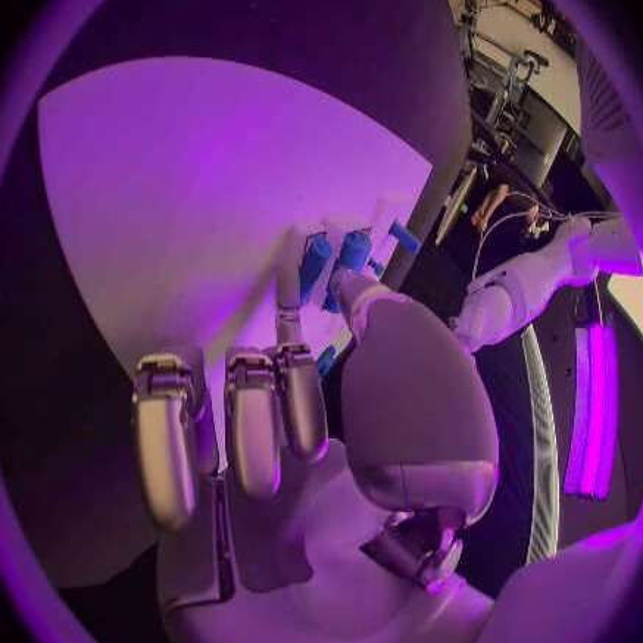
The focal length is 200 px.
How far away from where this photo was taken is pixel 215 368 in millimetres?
135

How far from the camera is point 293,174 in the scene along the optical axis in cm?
9.7

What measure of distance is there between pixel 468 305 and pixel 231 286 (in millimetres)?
399

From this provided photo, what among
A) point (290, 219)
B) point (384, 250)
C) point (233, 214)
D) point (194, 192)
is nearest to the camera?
point (194, 192)

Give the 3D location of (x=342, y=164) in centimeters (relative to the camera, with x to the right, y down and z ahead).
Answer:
(1.4, -8.6, 11.9)

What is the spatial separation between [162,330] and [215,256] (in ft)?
0.135

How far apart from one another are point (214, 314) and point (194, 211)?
53mm

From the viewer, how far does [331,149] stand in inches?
4.14

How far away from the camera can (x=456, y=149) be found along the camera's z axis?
331mm

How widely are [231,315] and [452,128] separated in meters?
0.412

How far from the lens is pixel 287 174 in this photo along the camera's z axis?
0.094m

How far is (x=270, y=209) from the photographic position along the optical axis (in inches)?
3.91

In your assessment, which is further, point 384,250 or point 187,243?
point 384,250

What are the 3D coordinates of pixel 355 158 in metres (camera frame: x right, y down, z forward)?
(0.024, -0.095, 0.124)

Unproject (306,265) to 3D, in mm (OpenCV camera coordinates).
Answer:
(-9, -28, 124)

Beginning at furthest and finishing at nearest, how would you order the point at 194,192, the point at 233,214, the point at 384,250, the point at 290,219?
the point at 384,250, the point at 290,219, the point at 233,214, the point at 194,192

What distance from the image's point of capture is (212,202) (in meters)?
0.073

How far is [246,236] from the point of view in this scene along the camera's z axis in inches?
3.84

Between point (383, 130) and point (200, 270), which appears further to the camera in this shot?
point (383, 130)

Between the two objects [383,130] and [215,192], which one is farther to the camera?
[383,130]

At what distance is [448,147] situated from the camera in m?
0.276

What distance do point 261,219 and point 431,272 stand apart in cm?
205.3
